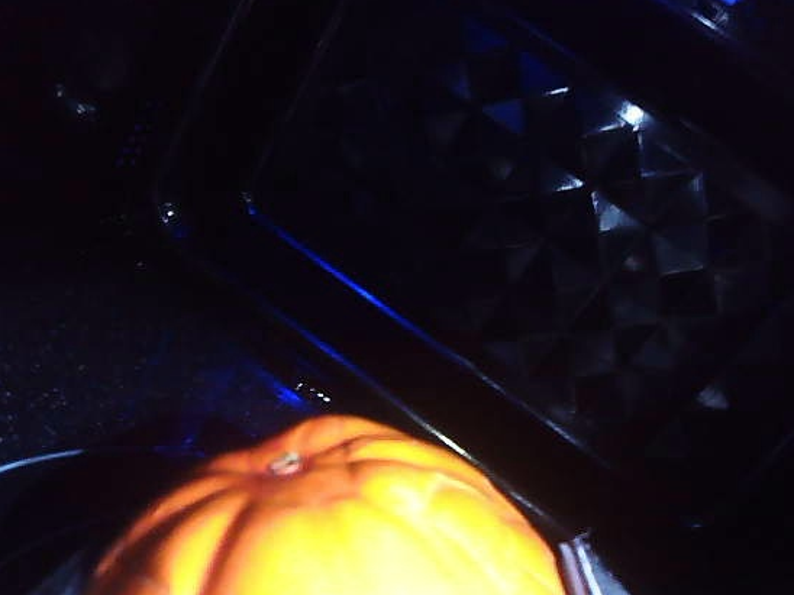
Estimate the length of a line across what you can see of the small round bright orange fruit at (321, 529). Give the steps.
Actual size ≈ 5.6 cm
Endpoints: (129, 529), (532, 529)
Apparent size = 532 - 129 = 403 px
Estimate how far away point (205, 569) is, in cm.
7.6
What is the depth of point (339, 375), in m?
0.25
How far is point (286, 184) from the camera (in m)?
0.28
